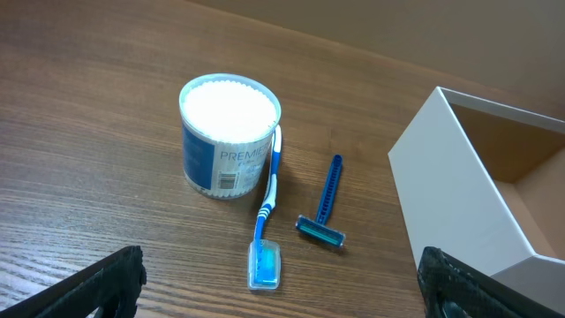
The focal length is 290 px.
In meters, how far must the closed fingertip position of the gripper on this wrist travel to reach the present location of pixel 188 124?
0.142

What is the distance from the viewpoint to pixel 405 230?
28.8 centimetres

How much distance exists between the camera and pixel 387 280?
24.6 centimetres

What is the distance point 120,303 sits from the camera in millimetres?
83

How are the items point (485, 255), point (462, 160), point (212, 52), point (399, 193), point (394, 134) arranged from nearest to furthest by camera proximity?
point (485, 255)
point (462, 160)
point (399, 193)
point (394, 134)
point (212, 52)

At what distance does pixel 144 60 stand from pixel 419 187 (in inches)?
14.51

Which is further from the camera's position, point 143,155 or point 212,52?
point 212,52

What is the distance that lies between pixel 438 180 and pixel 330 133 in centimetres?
14.3

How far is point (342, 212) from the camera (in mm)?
285

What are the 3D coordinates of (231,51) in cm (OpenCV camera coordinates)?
(-8.0, -16.8, 44.5)

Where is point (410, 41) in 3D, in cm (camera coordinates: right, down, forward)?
(25.3, -23.3, 56.4)

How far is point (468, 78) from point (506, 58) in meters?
0.072

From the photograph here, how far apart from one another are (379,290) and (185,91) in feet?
0.736

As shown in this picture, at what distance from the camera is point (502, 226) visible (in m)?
0.190

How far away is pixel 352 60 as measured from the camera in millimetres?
531

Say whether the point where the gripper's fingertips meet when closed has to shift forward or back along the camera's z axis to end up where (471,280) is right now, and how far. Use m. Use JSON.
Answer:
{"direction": "back", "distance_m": 0.025}

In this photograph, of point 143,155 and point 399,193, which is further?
point 399,193

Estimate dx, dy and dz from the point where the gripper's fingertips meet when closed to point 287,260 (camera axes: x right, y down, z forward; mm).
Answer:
(4, 49, 142)

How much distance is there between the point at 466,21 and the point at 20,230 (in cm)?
69.5

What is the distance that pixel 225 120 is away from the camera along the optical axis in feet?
0.716

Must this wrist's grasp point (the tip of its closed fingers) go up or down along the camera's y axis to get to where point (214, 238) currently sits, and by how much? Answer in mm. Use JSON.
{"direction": "down", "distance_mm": 31}

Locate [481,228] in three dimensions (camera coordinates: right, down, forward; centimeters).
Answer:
(14.4, 5.0, 20.6)

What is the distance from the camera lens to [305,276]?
23.2cm

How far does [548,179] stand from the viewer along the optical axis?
340 millimetres

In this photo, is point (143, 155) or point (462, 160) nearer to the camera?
point (462, 160)

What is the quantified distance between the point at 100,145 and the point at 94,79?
10.8 cm

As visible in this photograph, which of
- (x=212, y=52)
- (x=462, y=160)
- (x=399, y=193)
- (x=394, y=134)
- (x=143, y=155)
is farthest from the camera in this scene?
(x=212, y=52)
